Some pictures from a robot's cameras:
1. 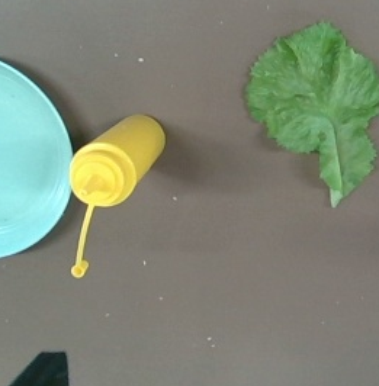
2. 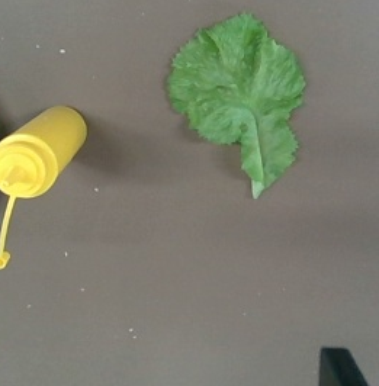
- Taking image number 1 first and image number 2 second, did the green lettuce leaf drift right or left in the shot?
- left
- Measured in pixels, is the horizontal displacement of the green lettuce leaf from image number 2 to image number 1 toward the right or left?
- right
